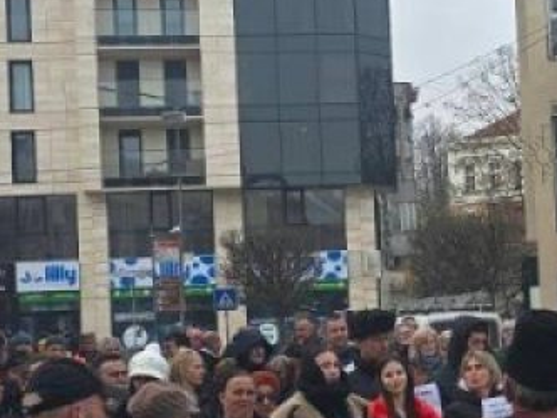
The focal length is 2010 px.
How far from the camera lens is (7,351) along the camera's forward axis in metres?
18.6

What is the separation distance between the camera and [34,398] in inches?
233

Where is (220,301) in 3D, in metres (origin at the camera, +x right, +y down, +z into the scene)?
(-1.70, 2.75, 60.57)

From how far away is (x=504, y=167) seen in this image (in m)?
69.6

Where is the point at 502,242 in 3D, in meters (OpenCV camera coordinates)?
(7.81, 1.17, 70.09)

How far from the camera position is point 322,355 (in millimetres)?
11847

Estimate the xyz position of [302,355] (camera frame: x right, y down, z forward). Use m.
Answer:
(0.15, 0.88, 12.14)

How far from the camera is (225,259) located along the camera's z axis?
79.4 metres

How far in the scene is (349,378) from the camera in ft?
40.7

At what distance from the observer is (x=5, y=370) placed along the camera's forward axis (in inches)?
655

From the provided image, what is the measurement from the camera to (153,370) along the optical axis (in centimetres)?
1334

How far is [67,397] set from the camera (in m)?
5.91
